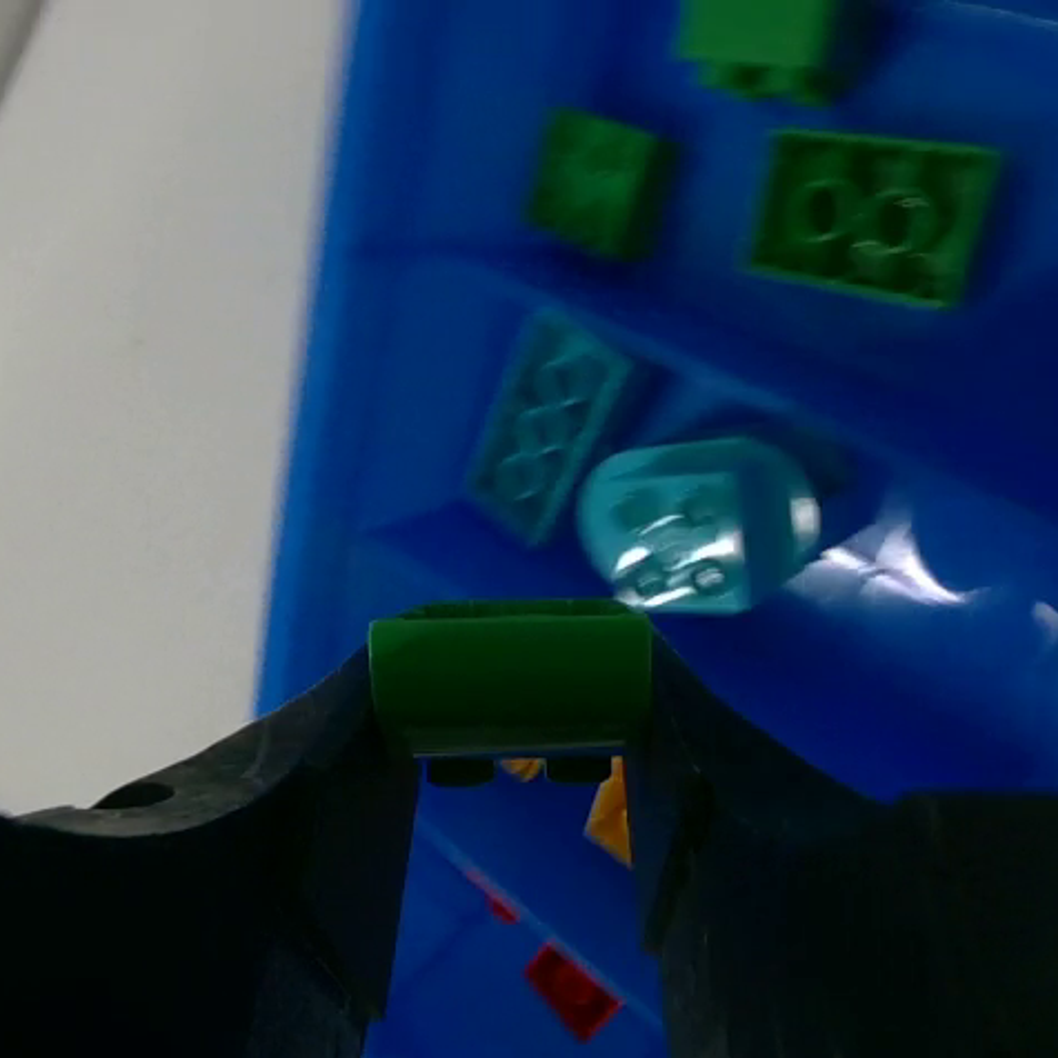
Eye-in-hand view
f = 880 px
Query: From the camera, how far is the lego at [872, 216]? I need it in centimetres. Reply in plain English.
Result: I'd say 18.6 centimeters.
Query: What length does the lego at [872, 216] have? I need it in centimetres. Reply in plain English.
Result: It comes to about 4.7 centimeters.
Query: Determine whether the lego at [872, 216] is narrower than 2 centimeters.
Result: No
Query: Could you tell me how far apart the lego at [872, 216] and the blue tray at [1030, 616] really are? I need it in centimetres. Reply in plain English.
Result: Roughly 10.0 centimeters in a straight line.
